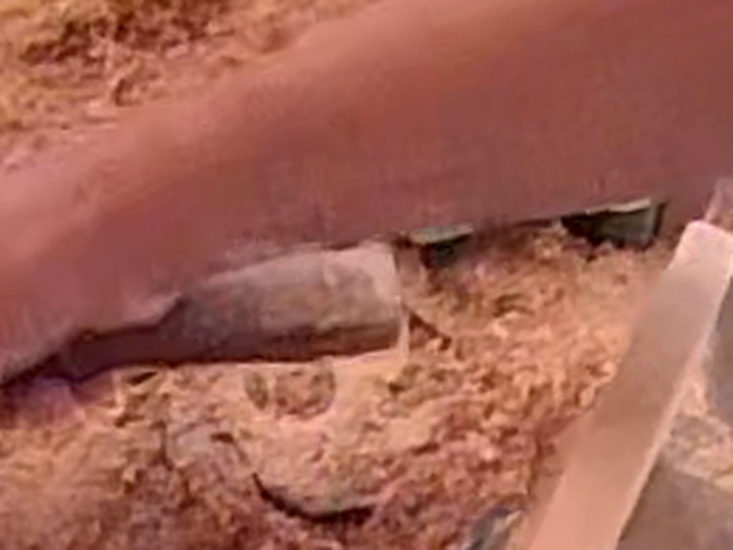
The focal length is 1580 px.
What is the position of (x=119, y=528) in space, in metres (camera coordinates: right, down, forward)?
(-0.091, 0.094, 0.576)

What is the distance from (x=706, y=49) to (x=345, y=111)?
0.097 metres

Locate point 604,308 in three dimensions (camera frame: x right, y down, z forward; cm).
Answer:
(9.8, 1.4, 65.7)

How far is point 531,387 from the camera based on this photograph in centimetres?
61.9

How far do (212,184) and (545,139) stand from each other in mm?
96

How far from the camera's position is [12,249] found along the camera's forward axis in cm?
47.4

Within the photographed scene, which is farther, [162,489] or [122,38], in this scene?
[122,38]

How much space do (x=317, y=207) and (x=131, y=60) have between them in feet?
0.935

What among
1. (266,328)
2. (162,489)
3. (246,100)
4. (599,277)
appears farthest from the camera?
(599,277)

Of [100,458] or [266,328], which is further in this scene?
[100,458]

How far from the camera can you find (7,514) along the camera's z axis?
1.886 feet

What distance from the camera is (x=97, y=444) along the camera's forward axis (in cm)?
59.8

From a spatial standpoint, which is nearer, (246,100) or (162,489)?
(246,100)

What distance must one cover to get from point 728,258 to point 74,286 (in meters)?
0.217

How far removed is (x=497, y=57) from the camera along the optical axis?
42.6cm

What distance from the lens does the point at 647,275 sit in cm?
66.5

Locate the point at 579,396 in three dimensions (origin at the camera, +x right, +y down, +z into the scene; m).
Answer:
(0.084, 0.048, 0.630)

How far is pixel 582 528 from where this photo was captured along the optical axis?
454mm

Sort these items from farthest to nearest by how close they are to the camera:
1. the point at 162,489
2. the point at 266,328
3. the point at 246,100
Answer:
the point at 162,489 > the point at 266,328 > the point at 246,100

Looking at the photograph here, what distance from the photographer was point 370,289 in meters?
0.536

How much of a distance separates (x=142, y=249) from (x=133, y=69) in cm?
26.4

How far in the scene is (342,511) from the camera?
22.92 inches
